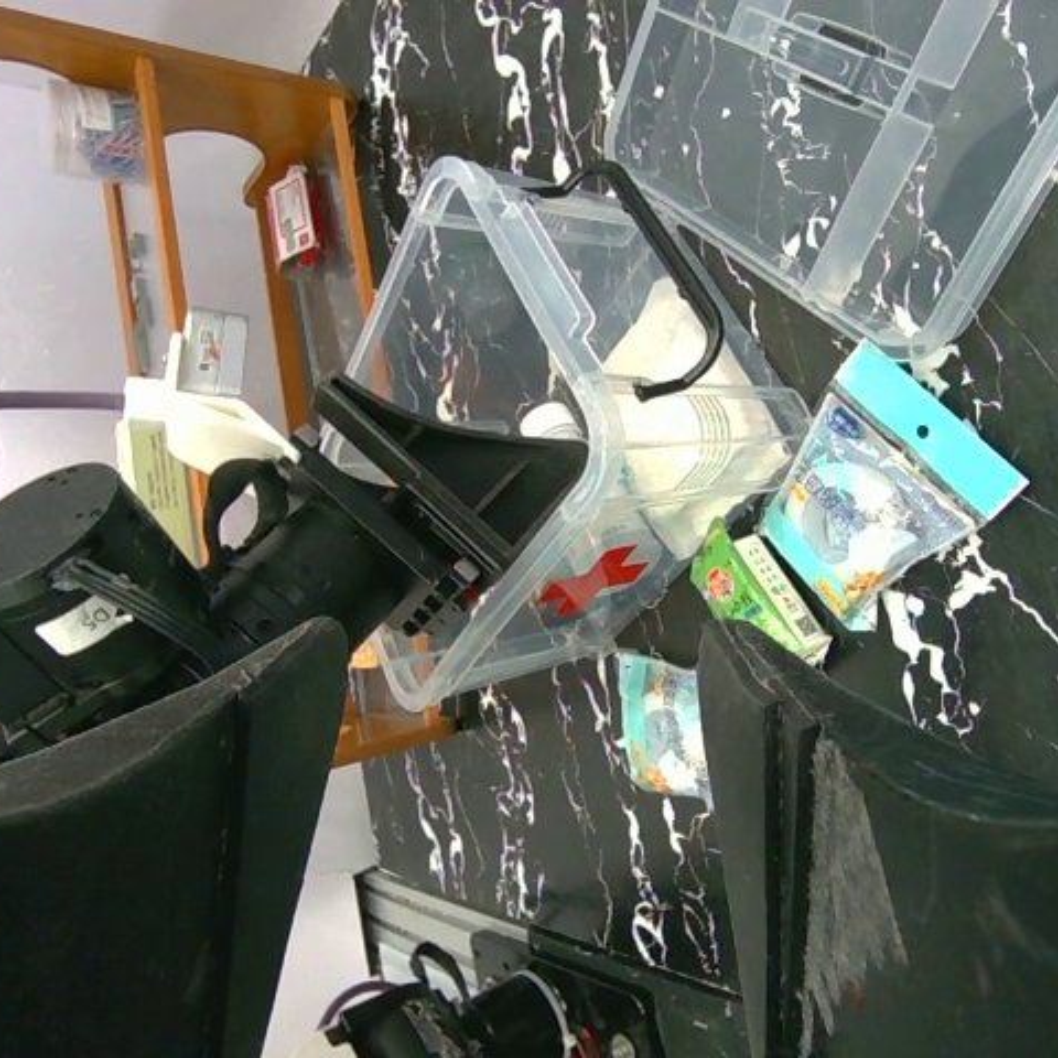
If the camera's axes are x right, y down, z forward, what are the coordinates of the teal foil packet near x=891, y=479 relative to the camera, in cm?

(12.1, -2.1, 32.2)

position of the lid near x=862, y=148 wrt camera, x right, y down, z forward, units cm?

(11.5, -15.1, 33.5)

